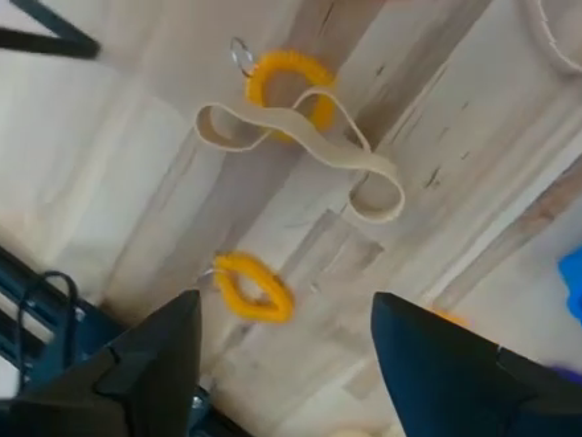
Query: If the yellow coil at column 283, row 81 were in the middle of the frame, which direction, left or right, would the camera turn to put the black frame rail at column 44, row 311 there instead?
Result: Left
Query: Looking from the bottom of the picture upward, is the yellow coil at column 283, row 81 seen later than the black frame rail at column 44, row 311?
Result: Yes
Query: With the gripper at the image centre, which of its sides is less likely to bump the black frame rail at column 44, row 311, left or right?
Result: Right
